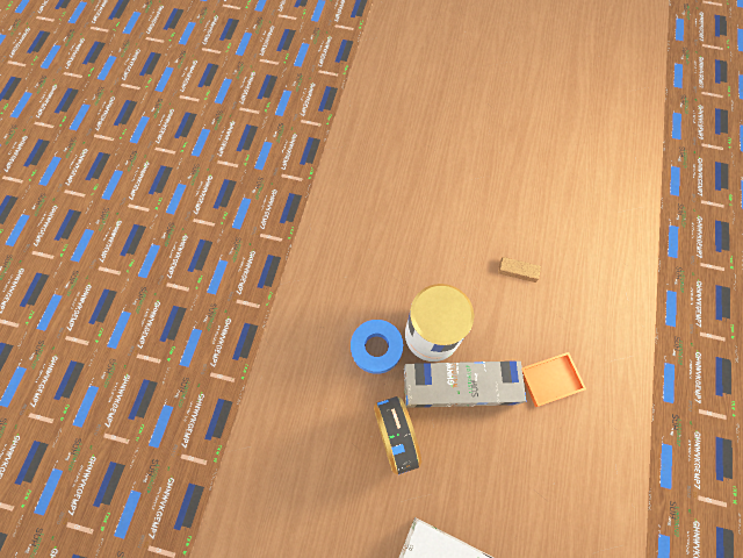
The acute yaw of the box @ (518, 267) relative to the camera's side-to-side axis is 15 deg.
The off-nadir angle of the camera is 20 deg.
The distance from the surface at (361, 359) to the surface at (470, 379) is 14 cm.
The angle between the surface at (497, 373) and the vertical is 90 deg.
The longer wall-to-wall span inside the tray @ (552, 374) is 6 cm.
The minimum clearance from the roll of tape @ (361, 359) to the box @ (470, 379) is 1 cm.
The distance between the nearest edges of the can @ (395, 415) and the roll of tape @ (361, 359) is 4 cm.
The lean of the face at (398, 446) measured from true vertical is 70 deg.
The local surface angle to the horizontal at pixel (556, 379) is 0 deg.
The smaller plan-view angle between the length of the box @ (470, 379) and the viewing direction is 89 deg.
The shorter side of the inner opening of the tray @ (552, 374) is 5 cm.
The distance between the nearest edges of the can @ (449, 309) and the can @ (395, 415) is 6 cm.
